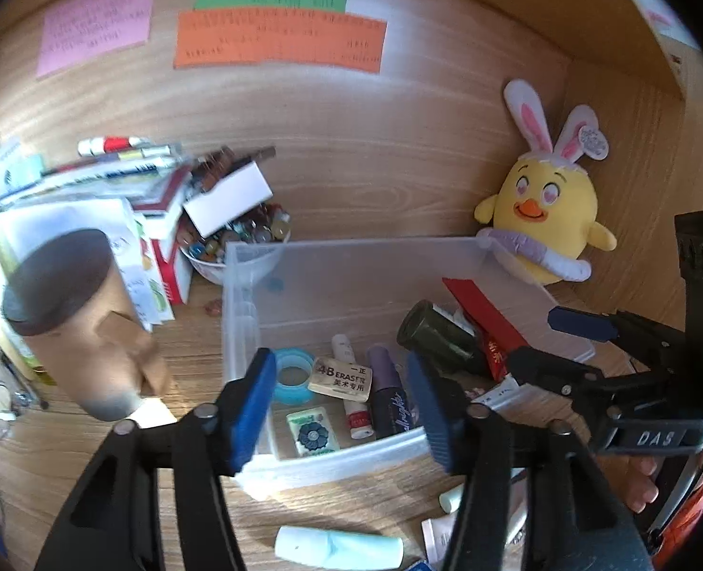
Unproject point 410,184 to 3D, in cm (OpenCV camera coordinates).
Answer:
(7.6, -12.8, 35.3)

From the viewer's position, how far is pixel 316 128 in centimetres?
27.4

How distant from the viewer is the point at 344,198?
33.7cm

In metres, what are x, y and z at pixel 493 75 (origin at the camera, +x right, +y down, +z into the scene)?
(0.186, -0.269, 0.274)

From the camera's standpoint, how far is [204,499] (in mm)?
43

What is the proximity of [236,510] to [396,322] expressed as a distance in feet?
0.688

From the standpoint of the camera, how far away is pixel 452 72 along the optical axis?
0.264 metres

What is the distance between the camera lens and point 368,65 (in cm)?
24.1

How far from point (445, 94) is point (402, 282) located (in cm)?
23.3

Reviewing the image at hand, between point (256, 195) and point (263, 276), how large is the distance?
0.228 ft

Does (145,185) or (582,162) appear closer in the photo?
(145,185)

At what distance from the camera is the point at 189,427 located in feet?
0.211

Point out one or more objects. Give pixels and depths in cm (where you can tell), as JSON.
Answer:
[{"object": "eraser", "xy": [341, 377], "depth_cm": 18.3}, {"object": "blue tape roll", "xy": [291, 375], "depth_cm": 19.5}, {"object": "green-patterned mahjong tile", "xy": [313, 431], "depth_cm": 16.6}, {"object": "pale green tube", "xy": [338, 549]}, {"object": "brown lidded cup", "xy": [72, 320]}, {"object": "purple tube", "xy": [391, 396], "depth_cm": 17.9}]

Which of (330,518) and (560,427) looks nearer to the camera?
(560,427)

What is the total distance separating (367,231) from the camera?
0.376 m

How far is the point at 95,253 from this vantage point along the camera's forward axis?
4.65 inches

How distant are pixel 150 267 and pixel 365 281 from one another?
186 millimetres

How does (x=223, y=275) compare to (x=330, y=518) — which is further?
(x=223, y=275)
